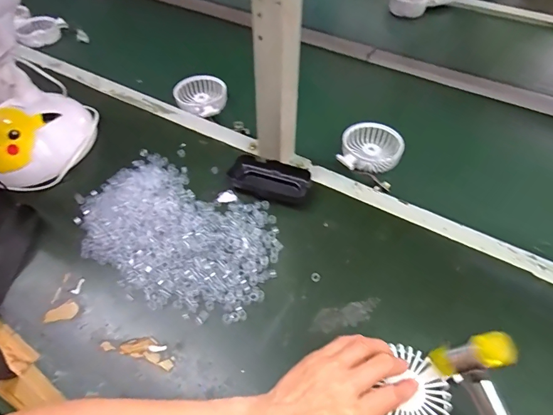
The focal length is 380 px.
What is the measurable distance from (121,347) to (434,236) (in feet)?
1.255

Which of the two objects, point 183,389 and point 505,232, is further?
point 505,232

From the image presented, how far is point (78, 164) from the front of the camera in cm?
56.2

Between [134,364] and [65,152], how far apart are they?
12.90 inches

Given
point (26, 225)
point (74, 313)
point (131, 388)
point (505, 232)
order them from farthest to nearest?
point (505, 232)
point (26, 225)
point (74, 313)
point (131, 388)

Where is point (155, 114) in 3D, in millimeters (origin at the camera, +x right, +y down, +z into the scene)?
(-205, -158, 648)

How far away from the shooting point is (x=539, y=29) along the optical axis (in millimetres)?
868

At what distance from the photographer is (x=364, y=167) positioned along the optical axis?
568mm

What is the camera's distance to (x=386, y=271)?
1.499 feet

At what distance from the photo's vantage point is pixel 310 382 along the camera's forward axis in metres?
0.311

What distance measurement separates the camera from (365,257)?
465 mm

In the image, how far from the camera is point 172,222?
481mm

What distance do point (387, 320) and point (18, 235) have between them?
0.446 m

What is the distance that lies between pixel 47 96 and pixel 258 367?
0.504 metres

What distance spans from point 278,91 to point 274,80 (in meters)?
0.015

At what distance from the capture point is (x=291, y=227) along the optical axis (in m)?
0.483

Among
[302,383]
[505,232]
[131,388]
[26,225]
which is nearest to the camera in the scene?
[302,383]

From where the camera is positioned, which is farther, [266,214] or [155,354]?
[266,214]

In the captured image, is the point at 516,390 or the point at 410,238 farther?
the point at 410,238

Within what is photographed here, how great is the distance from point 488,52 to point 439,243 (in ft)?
2.343

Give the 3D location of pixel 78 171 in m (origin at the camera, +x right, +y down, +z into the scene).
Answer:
(-0.291, -0.053, 0.562)

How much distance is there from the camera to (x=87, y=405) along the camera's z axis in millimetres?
320

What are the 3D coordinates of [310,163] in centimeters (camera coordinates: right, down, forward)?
(5.0, -6.5, 56.5)
